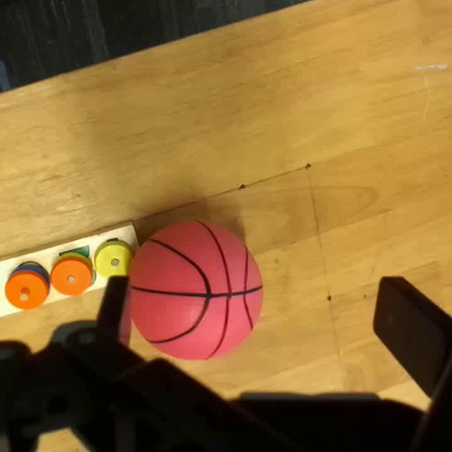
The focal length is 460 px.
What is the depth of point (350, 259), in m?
0.496
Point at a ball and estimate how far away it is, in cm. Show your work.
Position in the image: (195, 275)
Edges: (196, 221), (196, 359)
Size in pixels = 359 - 221 = 138 px
True size: about 11.3 cm
Distance from the camera = focal length * true size / size in pixels = 460 * 11.3 / 138 = 37.7 cm
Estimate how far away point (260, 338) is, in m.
0.510
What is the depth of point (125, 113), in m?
0.405
